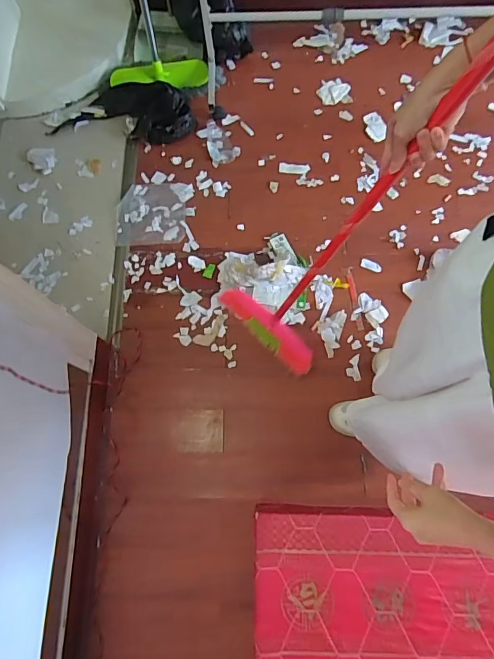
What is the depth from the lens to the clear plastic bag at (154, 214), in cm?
151.0
